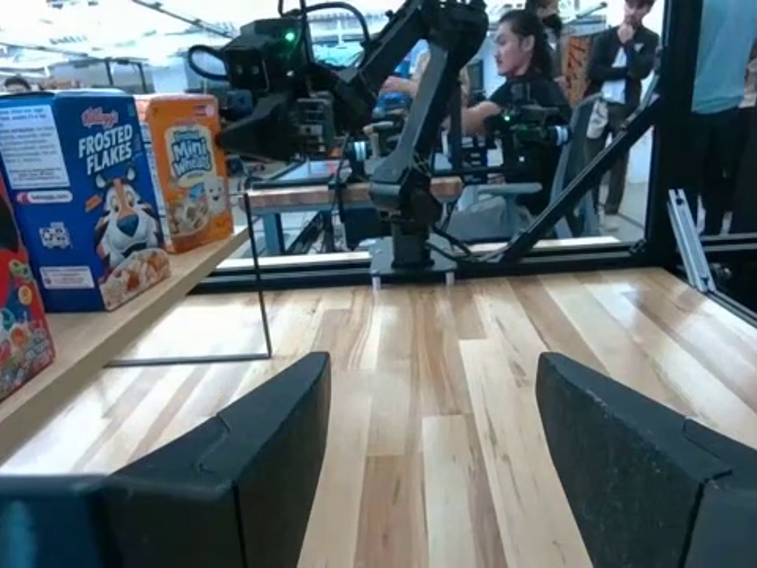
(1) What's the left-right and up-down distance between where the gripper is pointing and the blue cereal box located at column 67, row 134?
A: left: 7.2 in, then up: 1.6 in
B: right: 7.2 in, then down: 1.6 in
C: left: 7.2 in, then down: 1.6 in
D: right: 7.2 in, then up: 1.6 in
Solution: A: left: 7.2 in, then up: 1.6 in
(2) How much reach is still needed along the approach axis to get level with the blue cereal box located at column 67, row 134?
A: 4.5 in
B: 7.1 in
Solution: B: 7.1 in
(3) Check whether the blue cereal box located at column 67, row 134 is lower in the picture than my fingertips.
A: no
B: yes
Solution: A: no
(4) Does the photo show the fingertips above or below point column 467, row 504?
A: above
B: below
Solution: A: above
